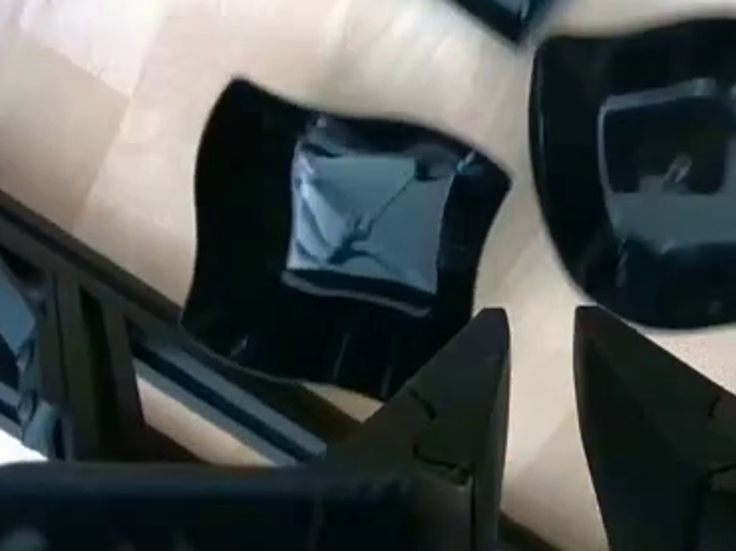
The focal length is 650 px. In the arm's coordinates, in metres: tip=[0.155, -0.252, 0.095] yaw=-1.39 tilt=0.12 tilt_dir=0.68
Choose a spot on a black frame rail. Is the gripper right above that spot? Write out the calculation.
Black frame rail: pixel (36, 365)
Where the gripper would land: (510, 199)
Offset right in the image ≈ -0.140 m
Offset up in the image ≈ -0.041 m
Image right, in the arm's axes = (cos(yaw), sin(yaw)) = (cos(-1.39), sin(-1.39)) = (0.180, -0.984)
Image up, in the arm's axes = (-sin(yaw), cos(yaw)) = (0.984, 0.180)
Move = offset right × image right + offset up × image up = -0.140 × (0.180, -0.984) + (-0.041) × (0.984, 0.180) = (-0.066, 0.130) m
Target = tip + move = (0.155, -0.252) + (-0.066, 0.130) = (0.089, -0.122) m
Distance to move = √((-0.066)² + 0.130²) = 0.146 m
Lined up (within 0.02 m)? 0.146 ≥ 0.02, so no
